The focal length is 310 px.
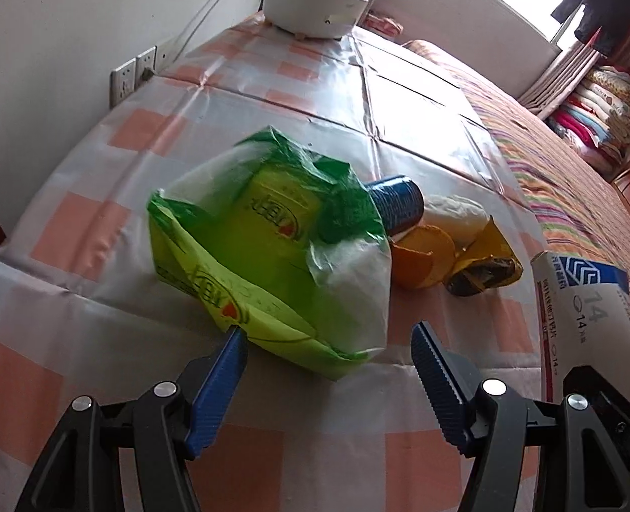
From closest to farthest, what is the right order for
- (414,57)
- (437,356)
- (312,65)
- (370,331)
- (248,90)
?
(437,356) → (370,331) → (248,90) → (312,65) → (414,57)

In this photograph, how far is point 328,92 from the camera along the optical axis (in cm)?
36.2

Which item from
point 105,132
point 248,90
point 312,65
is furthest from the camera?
point 312,65

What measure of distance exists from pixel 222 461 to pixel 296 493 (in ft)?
0.13

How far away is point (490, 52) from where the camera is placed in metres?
1.93

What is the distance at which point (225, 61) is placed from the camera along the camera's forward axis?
1.079 ft

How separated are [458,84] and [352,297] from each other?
37.87 inches

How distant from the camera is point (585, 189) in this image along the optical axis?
75.8 cm

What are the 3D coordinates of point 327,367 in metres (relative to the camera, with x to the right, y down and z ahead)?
(0.005, 0.048, 0.126)

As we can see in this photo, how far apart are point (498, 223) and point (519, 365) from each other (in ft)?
0.60

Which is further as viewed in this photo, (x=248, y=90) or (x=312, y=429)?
(x=248, y=90)

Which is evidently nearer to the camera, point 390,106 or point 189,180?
point 189,180

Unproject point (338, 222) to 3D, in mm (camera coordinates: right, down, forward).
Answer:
(11, -16, 145)

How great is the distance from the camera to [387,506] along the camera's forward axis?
12.1 cm

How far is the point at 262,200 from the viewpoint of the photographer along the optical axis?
14.7cm

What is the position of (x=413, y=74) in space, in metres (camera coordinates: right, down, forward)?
(0.218, -0.411, 0.584)

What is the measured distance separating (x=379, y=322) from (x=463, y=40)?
2838 millimetres

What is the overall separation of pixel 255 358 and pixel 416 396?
99mm

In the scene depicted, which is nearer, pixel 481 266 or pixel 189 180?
pixel 189 180

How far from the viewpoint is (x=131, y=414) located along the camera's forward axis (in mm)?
67

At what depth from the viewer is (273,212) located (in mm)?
147

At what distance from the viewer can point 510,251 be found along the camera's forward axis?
0.709 ft

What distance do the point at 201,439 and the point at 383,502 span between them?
0.12m
